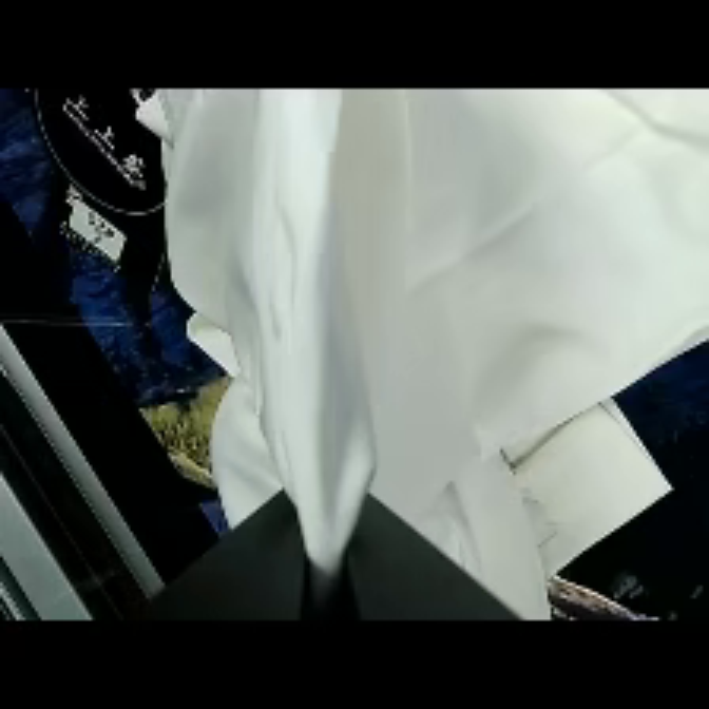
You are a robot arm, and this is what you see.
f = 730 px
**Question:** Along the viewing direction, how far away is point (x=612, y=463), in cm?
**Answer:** 34.9 cm

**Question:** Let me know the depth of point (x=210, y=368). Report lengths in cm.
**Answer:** 38.7 cm

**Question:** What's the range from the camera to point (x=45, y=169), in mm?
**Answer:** 388 mm

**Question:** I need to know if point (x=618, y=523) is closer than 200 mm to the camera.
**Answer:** no

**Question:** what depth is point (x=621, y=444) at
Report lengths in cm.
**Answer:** 34.9 cm

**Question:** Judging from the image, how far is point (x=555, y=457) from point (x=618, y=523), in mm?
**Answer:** 46 mm

